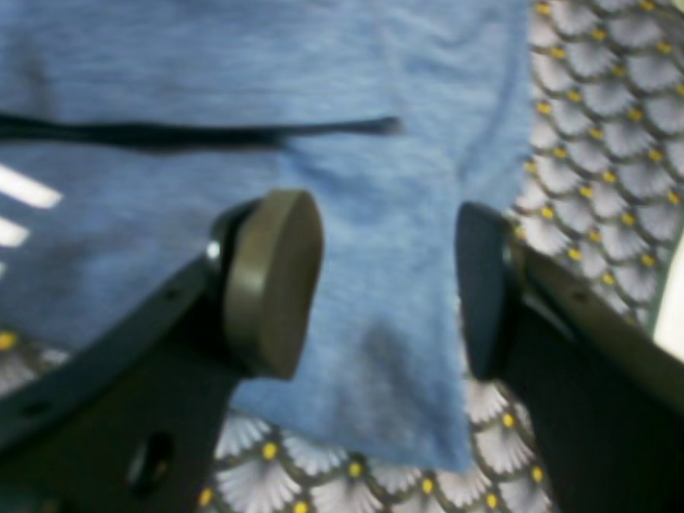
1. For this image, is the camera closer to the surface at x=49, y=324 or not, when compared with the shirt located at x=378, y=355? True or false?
True
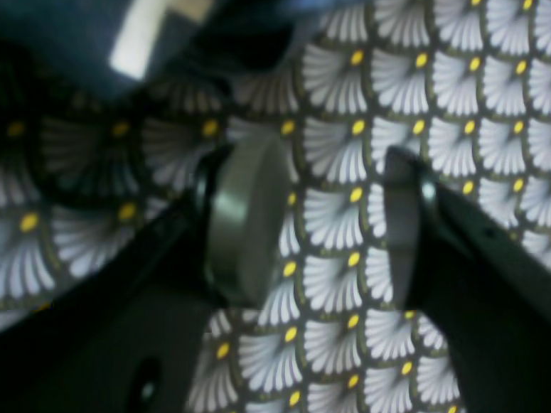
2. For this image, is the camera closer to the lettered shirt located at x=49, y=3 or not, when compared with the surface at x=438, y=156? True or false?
True
